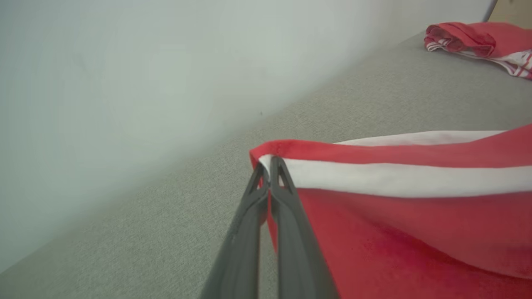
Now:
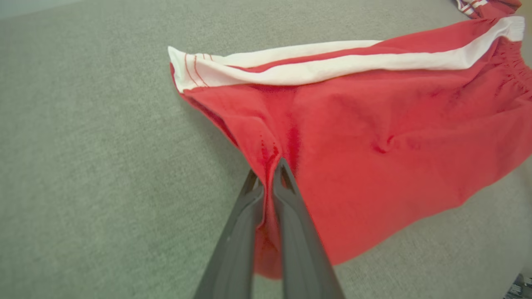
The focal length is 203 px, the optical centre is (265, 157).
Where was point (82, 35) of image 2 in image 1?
[178, 226]
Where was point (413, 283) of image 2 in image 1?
out of view
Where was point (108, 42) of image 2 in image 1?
[200, 230]
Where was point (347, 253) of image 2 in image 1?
out of view
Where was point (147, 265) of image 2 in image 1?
out of view
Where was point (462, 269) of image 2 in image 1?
out of view
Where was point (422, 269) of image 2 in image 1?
out of view
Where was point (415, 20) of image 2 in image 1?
[460, 108]
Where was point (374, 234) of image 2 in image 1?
out of view
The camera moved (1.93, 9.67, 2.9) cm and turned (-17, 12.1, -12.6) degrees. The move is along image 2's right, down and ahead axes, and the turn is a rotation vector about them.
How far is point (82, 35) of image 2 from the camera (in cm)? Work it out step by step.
Same point in image 1: (178, 226)
Lens distortion: too large to triangulate
Depth ≈ 17.5 cm
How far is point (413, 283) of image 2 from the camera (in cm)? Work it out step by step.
Same point in image 1: out of view, so can't triangulate
Depth ≈ 14.3 cm
